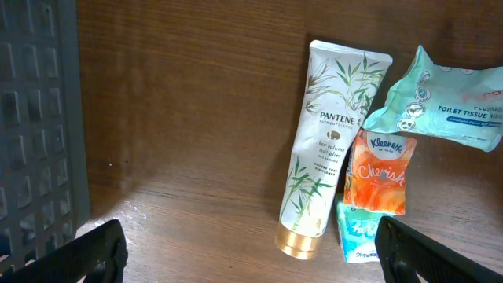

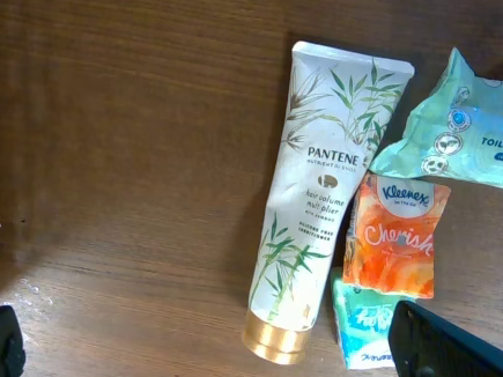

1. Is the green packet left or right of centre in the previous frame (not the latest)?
Right
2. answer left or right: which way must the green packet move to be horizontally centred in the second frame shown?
Left
